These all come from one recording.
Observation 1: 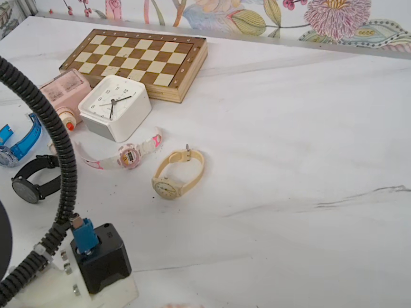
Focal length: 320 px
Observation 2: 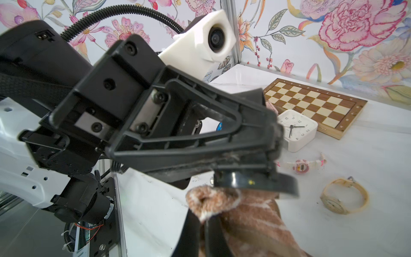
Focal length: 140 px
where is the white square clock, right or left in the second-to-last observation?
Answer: left
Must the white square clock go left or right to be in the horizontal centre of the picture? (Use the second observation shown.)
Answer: left
